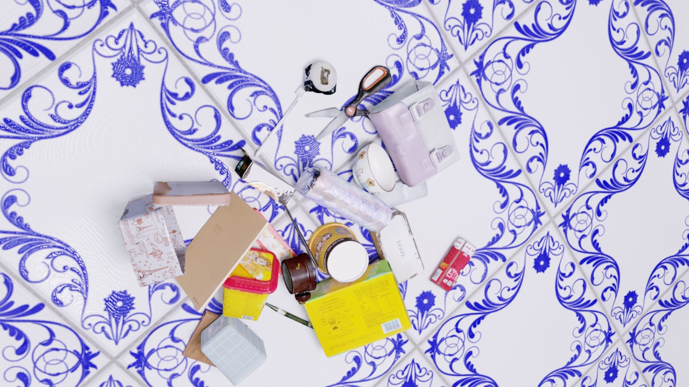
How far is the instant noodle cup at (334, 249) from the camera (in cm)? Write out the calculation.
Edges: (318, 227), (357, 279)
Actual size ≈ 14.3 cm
Apparent size = sqrt((357 - 318)^2 + (279 - 227)^2) = 65 px
Focal length ≈ 490 px
Depth = focal length * actual size / apparent size = 490 * 14.3 / 65 = 107.8 cm
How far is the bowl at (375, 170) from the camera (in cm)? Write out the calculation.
Edges: (375, 142), (375, 193)
Actual size ≈ 11.2 cm
Apparent size = 193 - 142 = 51 px
Depth = focal length * actual size / apparent size = 490 * 11.2 / 51 = 107.6 cm
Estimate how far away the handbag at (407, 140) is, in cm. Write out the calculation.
Edges: (395, 90), (437, 173)
Actual size ≈ 20.4 cm
Apparent size = sqrt((437 - 395)^2 + (173 - 90)^2) = 93 px
Depth = focal length * actual size / apparent size = 490 * 20.4 / 93 = 107.5 cm
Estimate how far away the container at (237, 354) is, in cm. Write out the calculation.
Edges: (210, 323), (253, 371)
Actual size ≈ 13.4 cm
Apparent size = sqrt((253 - 210)^2 + (371 - 323)^2) = 64 px
Depth = focal length * actual size / apparent size = 490 * 13.4 / 64 = 102.6 cm
